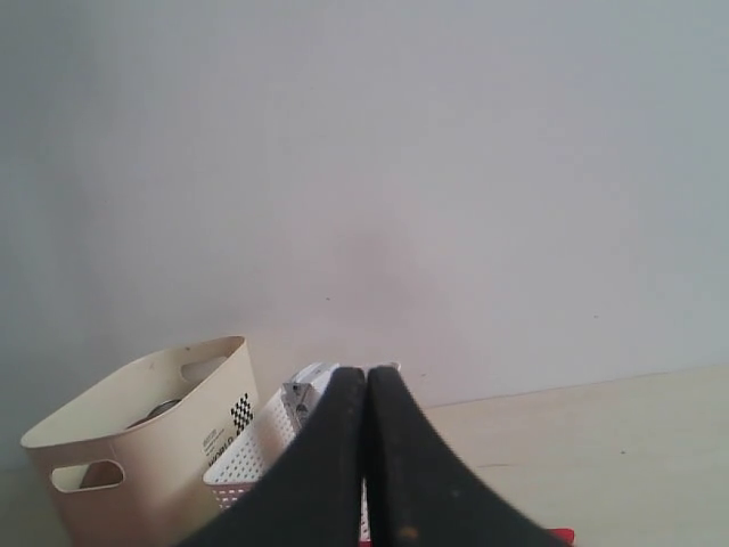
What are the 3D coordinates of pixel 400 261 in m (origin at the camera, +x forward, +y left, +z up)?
(0.664, -0.045, -0.012)

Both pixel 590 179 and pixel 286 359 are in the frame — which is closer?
pixel 590 179

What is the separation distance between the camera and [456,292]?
0.659 m

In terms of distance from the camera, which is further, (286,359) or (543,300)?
(286,359)

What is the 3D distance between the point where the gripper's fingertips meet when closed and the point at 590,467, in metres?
0.469

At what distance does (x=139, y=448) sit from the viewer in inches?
20.23

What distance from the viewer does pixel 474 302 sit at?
0.657 m

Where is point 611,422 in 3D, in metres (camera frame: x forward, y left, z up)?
(0.571, -0.250, -0.172)

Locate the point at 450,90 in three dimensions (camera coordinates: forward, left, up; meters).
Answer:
(0.602, -0.094, 0.172)

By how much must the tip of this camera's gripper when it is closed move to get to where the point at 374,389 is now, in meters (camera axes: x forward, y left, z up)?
(-0.017, -0.001, 0.008)

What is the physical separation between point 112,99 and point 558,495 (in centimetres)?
64.5

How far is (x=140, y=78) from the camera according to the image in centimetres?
67.1

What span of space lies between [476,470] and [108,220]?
0.538 metres

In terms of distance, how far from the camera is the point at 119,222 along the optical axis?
729mm

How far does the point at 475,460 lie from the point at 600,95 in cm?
39.0

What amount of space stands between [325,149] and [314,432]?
579 mm

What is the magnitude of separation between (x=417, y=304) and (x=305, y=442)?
23.40 inches

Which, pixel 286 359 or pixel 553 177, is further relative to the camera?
pixel 286 359

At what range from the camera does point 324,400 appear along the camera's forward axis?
99 mm

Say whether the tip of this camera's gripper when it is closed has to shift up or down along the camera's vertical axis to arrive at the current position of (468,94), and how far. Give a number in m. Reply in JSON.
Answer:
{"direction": "up", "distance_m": 0.201}

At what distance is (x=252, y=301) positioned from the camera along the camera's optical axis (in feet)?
2.363

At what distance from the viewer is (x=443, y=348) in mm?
680

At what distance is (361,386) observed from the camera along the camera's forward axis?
4.11 inches

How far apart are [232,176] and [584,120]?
400 millimetres

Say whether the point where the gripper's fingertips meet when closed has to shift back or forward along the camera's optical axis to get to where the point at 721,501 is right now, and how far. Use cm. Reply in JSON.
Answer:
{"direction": "forward", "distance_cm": 30.9}
